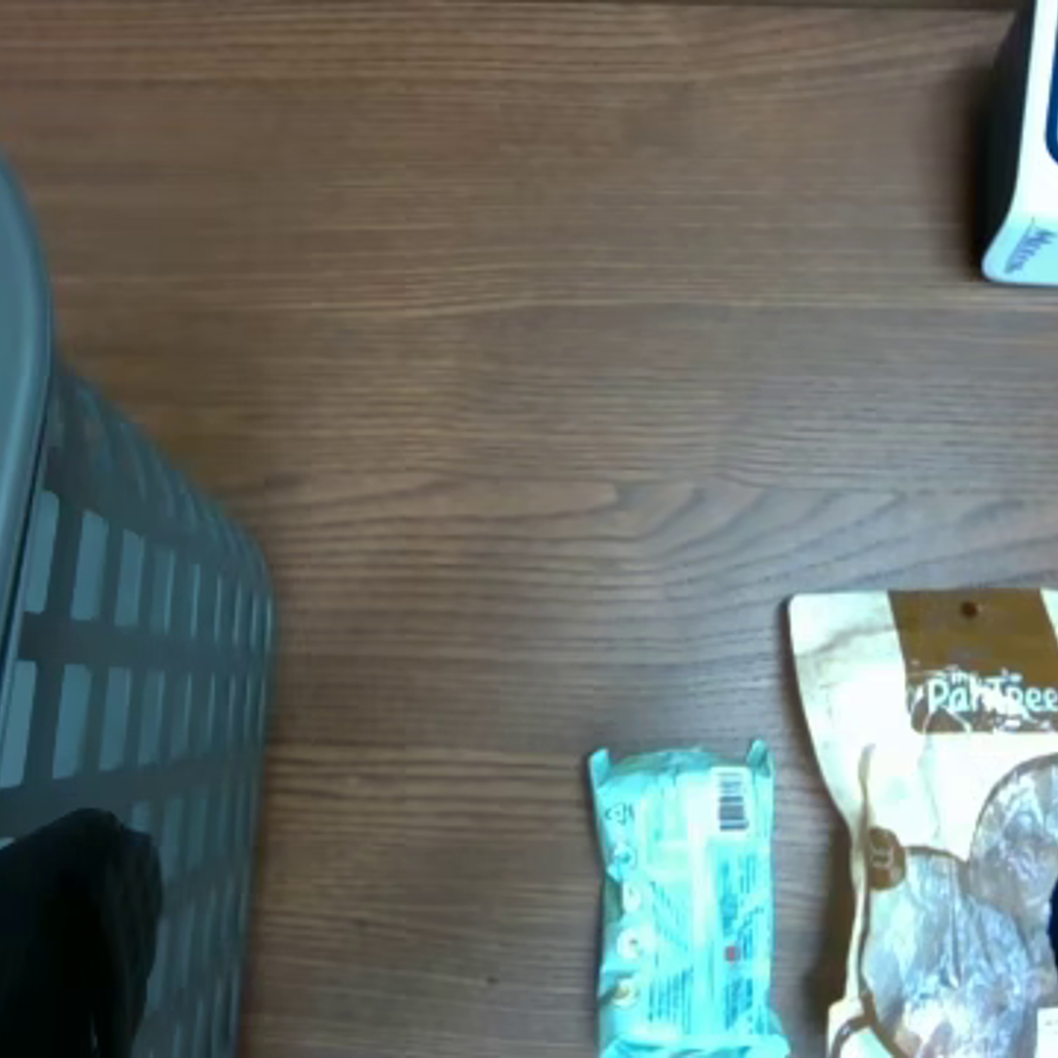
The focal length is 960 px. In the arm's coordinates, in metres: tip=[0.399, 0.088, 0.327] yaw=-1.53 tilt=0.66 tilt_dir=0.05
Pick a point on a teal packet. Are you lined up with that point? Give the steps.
Teal packet: pixel (683, 803)
Spot straight below the gripper: (598, 762)
Gap right in the image ≈ 0.035 m
Gap up in the image ≈ -0.016 m
Image right, in the arm's axes = (cos(yaw), sin(yaw)) = (cos(-1.53), sin(-1.53)) = (0.041, -0.999)
Image up, in the arm's axes = (-sin(yaw), cos(yaw)) = (0.999, 0.041)
Move = gap right * image right + gap up * image up = 0.035 * (0.041, -0.999) + (-0.016) * (0.999, 0.041) = (-0.015, -0.036) m
Goal = tip + move = (0.399, 0.088) + (-0.015, -0.036) = (0.384, 0.052) m
Distance to move = sqrt((-0.015)^2 + (-0.036)^2) = 0.039 m
Lined up (within 0.02 m)? 0.039 >= 0.02, so no
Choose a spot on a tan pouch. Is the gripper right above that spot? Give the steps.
Tan pouch: pixel (977, 689)
Spot straight below the gripper: (598, 762)
Gap right in the image ≈ 0.154 m
Gap up in the image ≈ 0.032 m
Image right, in the arm's axes = (cos(yaw), sin(yaw)) = (cos(-1.53), sin(-1.53)) = (0.041, -0.999)
Image up, in the arm's axes = (-sin(yaw), cos(yaw)) = (0.999, 0.041)
Move = gap right * image right + gap up * image up = 0.154 * (0.041, -0.999) + 0.032 * (0.999, 0.041) = (0.038, -0.153) m
Goal = tip + move = (0.399, 0.088) + (0.038, -0.153) = (0.437, -0.065) m
Distance to move = sqrt(0.038^2 + (-0.153)^2) = 0.158 m
Lined up (within 0.02 m)? 0.158 >= 0.02, so no
